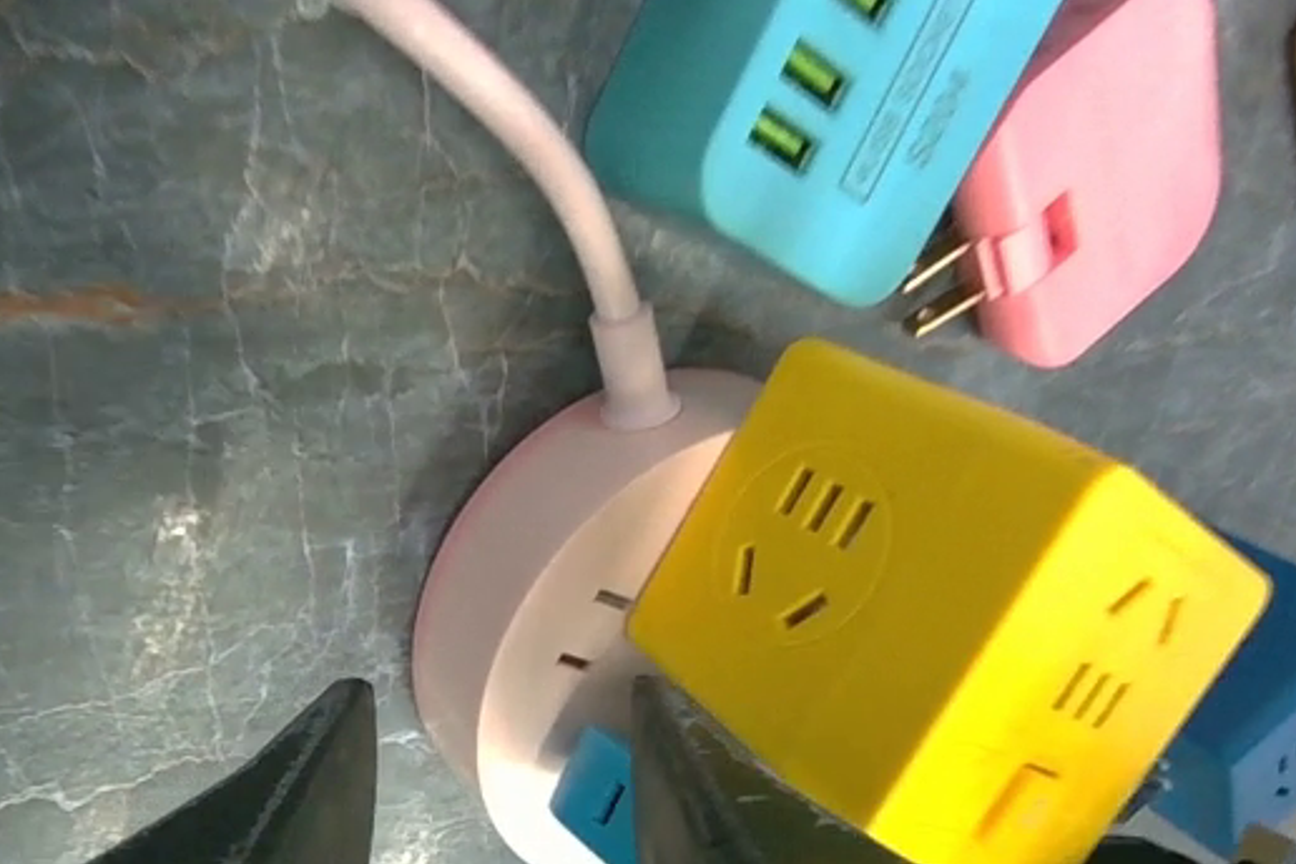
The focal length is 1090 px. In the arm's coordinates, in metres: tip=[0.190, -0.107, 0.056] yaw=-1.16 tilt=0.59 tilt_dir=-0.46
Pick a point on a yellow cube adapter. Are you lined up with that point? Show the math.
Yellow cube adapter: at (943, 606)
Spot straight below the gripper: (364, 544)
Offset right in the image ≈ 0.049 m
Offset up in the image ≈ 0.017 m, after correcting for the viewing angle (in raw pixels, the point is below the landing spot)
Image right, in the arm's axes = (cos(yaw), sin(yaw)) = (cos(-1.16), sin(-1.16)) = (0.399, -0.917)
Image up, in the arm's axes = (-sin(yaw), cos(yaw)) = (0.917, 0.399)
Move = offset right × image right + offset up × image up = 0.049 × (0.399, -0.917) + 0.017 × (0.917, 0.399) = (0.035, -0.038) m
New position = tip + move = (0.190, -0.107) + (0.035, -0.038) = (0.225, -0.145) m
Length of the move = √(0.035² + (-0.038)²) = 0.052 m
Lined up (within 0.02 m)? 0.052 ≥ 0.02, so no
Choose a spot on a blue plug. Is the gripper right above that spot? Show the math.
Blue plug: at (817, 74)
Spot straight below the gripper: (364, 544)
Offset right in the image ≈ 0.062 m
Offset up in the image ≈ 0.074 m
Image right, in the arm's axes = (cos(yaw), sin(yaw)) = (cos(-1.16), sin(-1.16)) = (0.399, -0.917)
Image up, in the arm's axes = (-sin(yaw), cos(yaw)) = (0.917, 0.399)
Move = offset right × image right + offset up × image up = 0.062 × (0.399, -0.917) + 0.074 × (0.917, 0.399) = (0.093, -0.027) m
New position = tip + move = (0.190, -0.107) + (0.093, -0.027) = (0.283, -0.134) m
Length of the move = √(0.093² + (-0.027)²) = 0.097 m
Lined up (within 0.02 m)? 0.097 ≥ 0.02, so no
